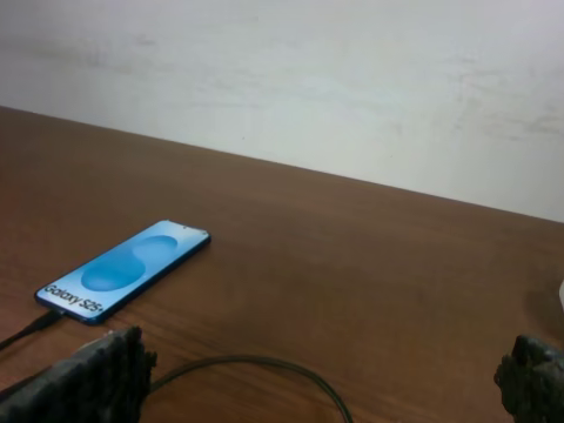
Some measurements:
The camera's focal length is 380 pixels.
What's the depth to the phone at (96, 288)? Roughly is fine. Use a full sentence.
The phone at (96, 288) has a depth from the camera of 347 millimetres.
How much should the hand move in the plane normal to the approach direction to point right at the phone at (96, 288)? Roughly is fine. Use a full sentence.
The sideways and vertical offset from the gripper's axis to the phone at (96, 288) is 215 millimetres to the left and 138 millimetres down.
